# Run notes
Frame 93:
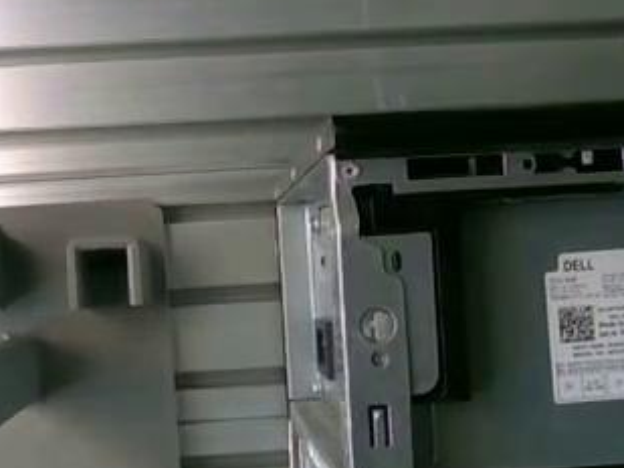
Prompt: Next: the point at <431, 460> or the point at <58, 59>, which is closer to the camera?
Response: the point at <431, 460>

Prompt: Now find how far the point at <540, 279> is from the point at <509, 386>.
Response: 3.2 cm

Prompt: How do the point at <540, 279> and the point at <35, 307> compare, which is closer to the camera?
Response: the point at <540, 279>

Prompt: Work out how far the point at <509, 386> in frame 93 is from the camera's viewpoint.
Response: 23.3 cm

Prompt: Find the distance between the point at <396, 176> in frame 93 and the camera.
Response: 22.2 cm

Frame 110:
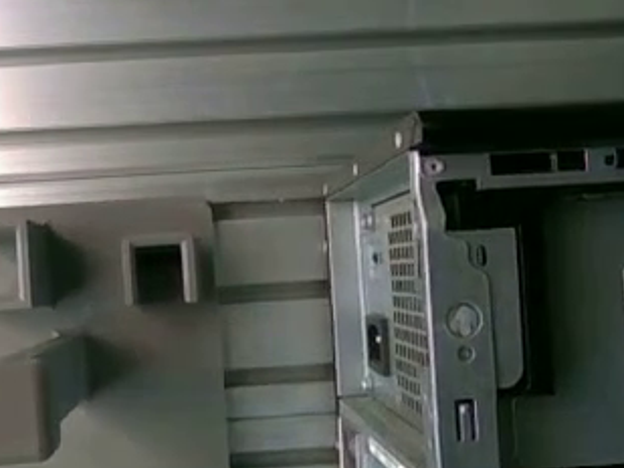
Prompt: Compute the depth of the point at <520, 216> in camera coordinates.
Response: 22.6 cm

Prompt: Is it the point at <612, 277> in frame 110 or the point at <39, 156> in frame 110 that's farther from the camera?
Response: the point at <39, 156> in frame 110

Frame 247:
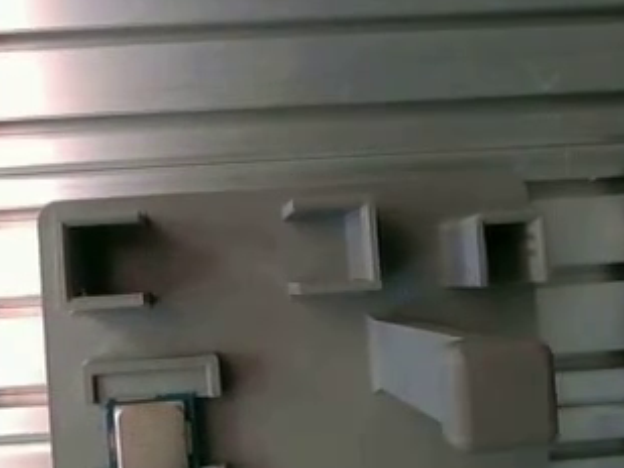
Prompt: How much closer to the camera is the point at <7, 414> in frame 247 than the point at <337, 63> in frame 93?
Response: 5.3 cm

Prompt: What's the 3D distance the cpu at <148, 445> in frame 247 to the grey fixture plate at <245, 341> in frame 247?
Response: 6.1 cm

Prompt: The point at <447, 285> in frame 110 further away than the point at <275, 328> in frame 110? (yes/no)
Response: no

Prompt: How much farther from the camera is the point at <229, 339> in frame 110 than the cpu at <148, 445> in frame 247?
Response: 5.1 cm

